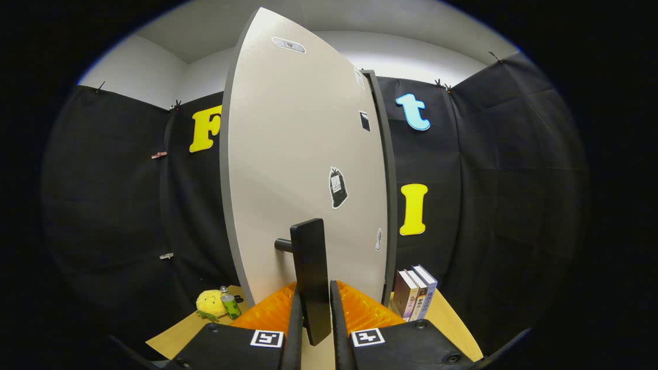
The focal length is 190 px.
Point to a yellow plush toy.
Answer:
(210, 304)

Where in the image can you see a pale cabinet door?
[301, 159]

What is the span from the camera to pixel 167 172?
2.435 feet

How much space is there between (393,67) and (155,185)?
5.068 feet

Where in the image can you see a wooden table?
[453, 327]

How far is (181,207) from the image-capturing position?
0.735 meters

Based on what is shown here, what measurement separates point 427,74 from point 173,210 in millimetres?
1711

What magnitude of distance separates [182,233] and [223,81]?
3.404ft

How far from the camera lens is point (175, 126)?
2.622 ft

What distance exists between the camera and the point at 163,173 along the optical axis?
73.9 cm

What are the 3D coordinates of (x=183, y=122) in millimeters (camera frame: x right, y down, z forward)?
(-827, -443, 809)

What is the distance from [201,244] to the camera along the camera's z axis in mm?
720

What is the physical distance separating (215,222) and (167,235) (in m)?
0.350

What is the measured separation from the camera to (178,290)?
2.072 feet

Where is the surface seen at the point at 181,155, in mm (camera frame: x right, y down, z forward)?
(-772, -204, 775)

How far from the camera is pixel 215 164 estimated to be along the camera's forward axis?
0.773 meters

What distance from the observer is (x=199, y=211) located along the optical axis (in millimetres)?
739
